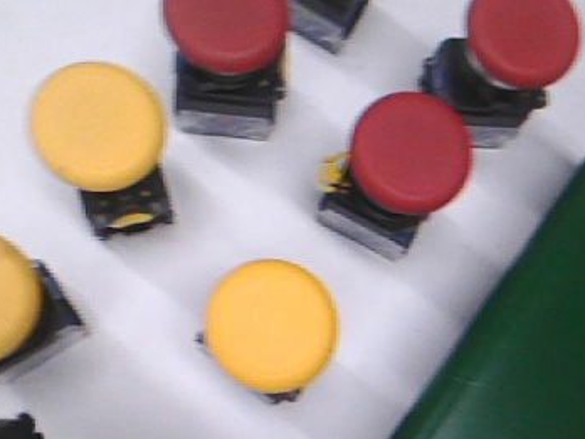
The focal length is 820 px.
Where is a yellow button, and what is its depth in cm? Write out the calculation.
Pixel: (96, 111)
Endpoints: (31, 126), (165, 126)
Span in the image = 165 - 31 = 134 px
True span ~ 3.7 cm
Depth = focal length * true span / span in the image = 820 * 3.7 / 134 = 22.6 cm
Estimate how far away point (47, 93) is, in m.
0.235
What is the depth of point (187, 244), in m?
0.308
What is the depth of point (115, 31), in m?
0.318
